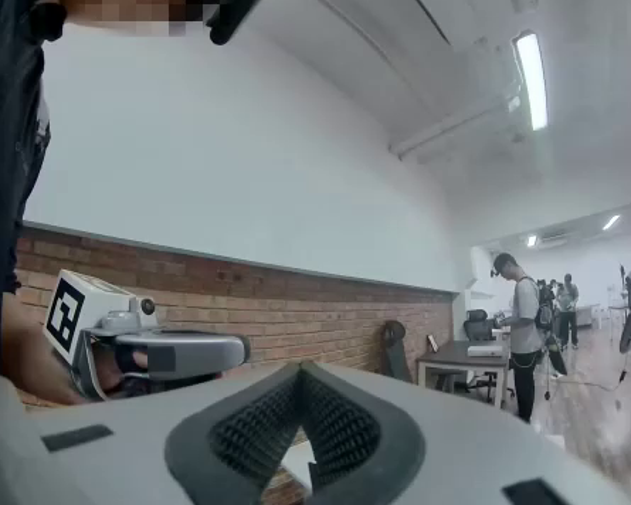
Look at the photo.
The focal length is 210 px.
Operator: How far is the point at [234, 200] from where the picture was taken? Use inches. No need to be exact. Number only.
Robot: 33
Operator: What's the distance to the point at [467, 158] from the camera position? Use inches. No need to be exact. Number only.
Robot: 101
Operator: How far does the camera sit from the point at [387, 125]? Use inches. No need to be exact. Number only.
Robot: 86
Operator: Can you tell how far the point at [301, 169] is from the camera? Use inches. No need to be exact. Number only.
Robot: 45
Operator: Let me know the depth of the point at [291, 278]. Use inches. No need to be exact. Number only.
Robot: 44
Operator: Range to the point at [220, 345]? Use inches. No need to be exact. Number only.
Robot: 6
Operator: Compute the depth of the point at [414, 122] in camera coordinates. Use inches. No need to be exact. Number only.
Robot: 85
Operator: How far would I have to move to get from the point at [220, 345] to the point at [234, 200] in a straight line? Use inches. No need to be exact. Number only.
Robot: 31
